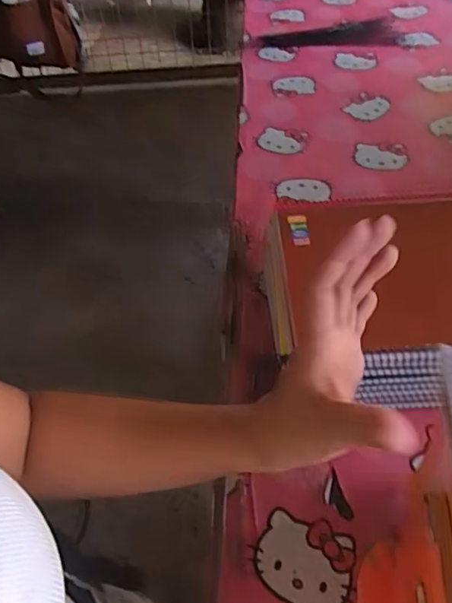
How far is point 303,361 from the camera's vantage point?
1.042 feet

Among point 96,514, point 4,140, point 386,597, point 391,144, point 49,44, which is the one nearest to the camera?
point 386,597

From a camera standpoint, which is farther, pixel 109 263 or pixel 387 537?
pixel 109 263

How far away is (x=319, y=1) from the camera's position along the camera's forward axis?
121.9 cm

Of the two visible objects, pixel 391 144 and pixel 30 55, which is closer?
pixel 391 144

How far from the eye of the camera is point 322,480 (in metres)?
0.51

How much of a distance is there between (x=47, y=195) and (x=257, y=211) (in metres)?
1.31

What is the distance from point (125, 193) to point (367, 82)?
3.429ft

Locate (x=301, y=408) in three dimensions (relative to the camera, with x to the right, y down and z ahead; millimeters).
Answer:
(42, 60, 314)

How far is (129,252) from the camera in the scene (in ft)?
6.30

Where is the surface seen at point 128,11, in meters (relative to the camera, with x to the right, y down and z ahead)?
(-0.451, -1.342, 2.535)

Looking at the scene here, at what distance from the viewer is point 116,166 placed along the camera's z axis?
5.998 feet

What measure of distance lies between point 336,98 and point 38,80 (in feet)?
3.66

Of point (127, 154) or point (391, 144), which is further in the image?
point (127, 154)

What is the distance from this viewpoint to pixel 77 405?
0.40 metres

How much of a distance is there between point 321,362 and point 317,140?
0.66m

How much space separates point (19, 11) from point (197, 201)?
29.01 inches

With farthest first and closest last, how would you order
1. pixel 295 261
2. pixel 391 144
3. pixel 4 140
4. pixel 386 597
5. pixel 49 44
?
pixel 4 140
pixel 49 44
pixel 391 144
pixel 295 261
pixel 386 597

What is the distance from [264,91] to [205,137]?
0.72m

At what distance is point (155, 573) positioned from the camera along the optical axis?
1.654ft

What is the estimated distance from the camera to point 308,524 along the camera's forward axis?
483 millimetres

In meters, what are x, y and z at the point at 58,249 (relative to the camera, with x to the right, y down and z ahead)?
(-0.595, -0.184, 1.931)

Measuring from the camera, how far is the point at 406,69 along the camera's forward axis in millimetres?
1025
